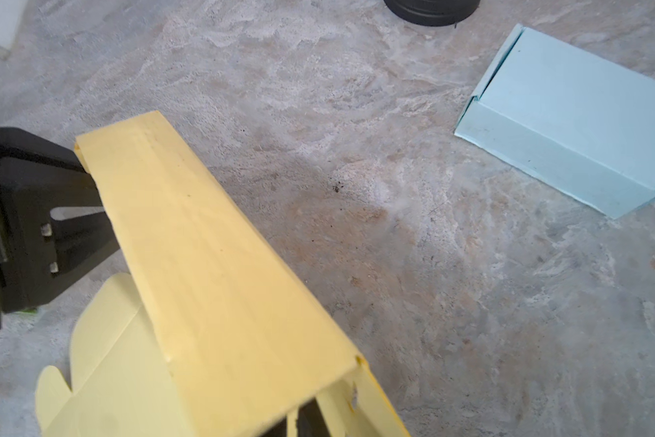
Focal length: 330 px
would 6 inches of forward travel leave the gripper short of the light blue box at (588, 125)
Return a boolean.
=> true
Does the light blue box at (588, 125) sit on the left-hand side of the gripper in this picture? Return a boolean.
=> false
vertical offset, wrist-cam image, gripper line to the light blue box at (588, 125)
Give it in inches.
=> up 1.3
